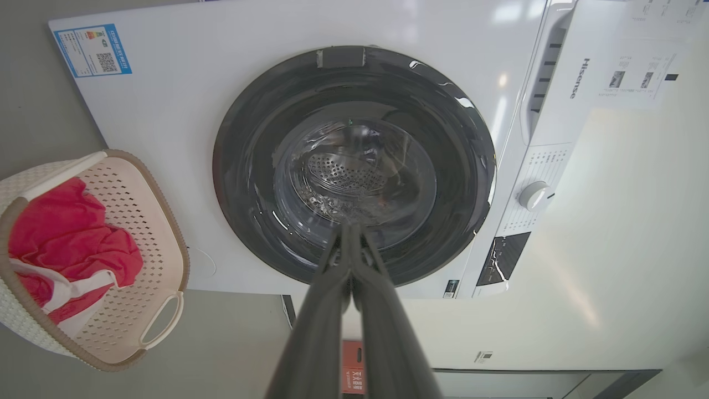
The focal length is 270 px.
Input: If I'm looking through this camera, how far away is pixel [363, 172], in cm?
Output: Roughly 58.4 cm from the viewpoint.
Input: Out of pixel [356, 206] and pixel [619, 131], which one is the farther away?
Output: Pixel [619, 131], by depth.
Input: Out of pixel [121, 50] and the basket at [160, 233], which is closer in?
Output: Pixel [121, 50] is the nearer one.
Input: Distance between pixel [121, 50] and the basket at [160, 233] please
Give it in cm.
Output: 32.0 cm
